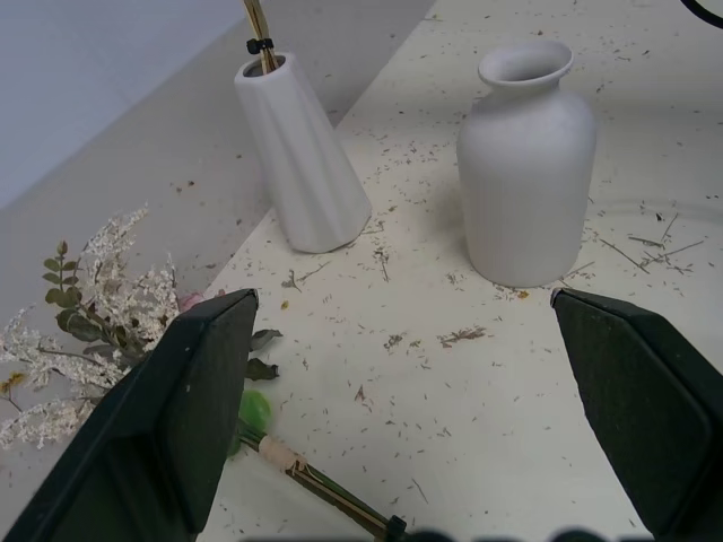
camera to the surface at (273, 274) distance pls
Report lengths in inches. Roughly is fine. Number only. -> 14
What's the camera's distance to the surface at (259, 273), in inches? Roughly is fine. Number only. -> 14
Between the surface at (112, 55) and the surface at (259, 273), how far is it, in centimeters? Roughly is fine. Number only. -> 49
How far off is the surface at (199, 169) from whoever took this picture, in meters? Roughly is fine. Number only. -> 0.50
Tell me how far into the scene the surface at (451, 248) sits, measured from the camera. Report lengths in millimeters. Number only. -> 332
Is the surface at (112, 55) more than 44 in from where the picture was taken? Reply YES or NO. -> NO.
